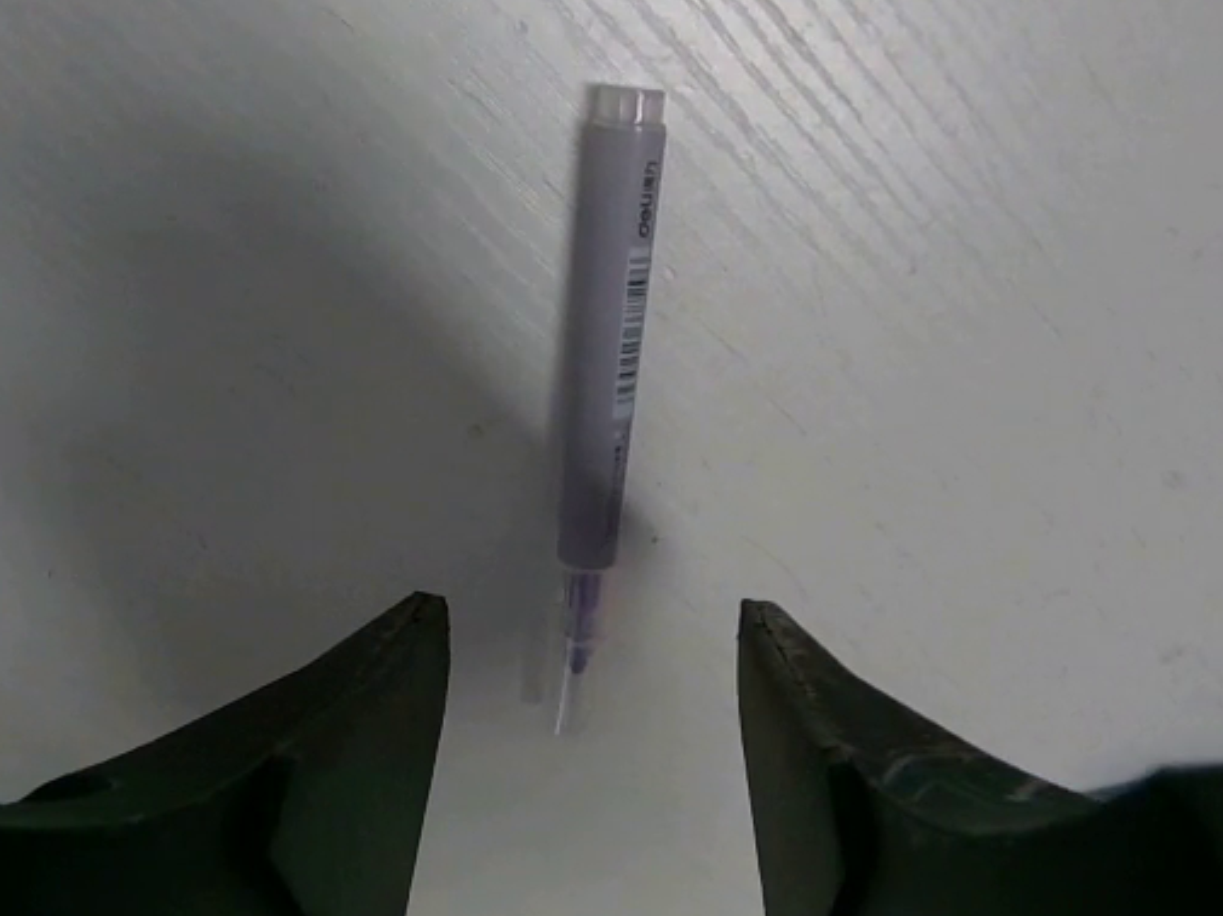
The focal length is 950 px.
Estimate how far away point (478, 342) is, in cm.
16.1
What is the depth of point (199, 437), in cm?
16.0
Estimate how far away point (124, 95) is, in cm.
13.6
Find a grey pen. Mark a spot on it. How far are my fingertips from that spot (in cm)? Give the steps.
Where the fingertips would meet: pixel (589, 618), depth ≈ 14.9 cm
Grey pen: pixel (623, 132), depth ≈ 14.4 cm
Forward = object depth − fingertip depth = 14.4 − 14.9 = -0.5 cm
Right of the fingertips ≈ 0.5 cm
Down from the fingertips ≈ -7.4 cm
Straight-line distance = √(forward² + right² + down²) = √((-0.5)² + 0.5² + (-7.4)²) = 7.4 cm
